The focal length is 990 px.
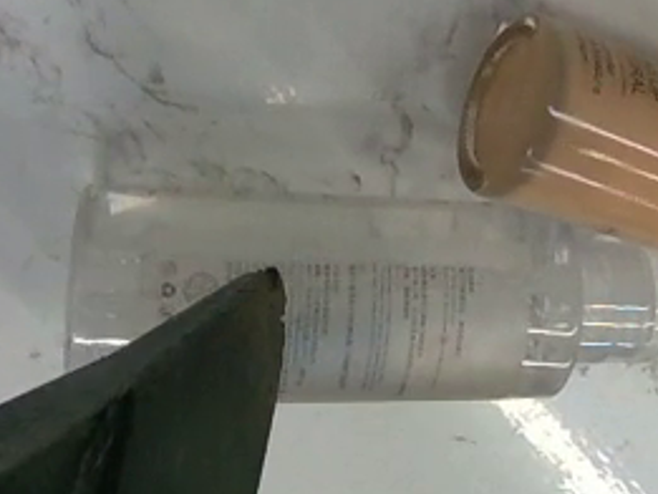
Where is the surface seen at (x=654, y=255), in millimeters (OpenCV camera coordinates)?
(69, 2, 204)

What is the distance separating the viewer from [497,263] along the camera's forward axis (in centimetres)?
18.8

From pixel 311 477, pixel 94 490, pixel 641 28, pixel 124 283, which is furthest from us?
pixel 311 477

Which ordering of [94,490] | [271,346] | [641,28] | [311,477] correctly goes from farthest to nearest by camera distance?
[311,477]
[641,28]
[271,346]
[94,490]

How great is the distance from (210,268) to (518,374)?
6.3 cm

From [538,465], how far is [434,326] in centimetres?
9.7

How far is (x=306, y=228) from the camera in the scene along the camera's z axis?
0.19 meters

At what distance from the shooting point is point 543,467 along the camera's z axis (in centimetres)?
26.4

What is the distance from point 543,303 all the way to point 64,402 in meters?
0.11

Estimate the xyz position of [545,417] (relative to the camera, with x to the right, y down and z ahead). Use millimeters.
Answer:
(56, 44, 255)

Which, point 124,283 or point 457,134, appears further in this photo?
point 457,134

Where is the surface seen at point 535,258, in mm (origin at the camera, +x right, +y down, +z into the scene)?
(40, 2, 190)

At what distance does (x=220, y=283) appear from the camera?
17.9 centimetres

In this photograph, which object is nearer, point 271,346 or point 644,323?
point 271,346

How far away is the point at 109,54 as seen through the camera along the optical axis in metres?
0.19

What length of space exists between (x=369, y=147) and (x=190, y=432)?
104 mm

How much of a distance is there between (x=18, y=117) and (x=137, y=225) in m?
0.04

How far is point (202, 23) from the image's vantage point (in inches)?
7.53

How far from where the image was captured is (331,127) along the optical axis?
0.20m

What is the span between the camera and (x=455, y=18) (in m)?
0.20

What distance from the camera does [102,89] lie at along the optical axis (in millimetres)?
197

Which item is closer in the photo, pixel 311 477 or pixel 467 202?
pixel 467 202

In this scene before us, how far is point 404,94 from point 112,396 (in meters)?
0.12
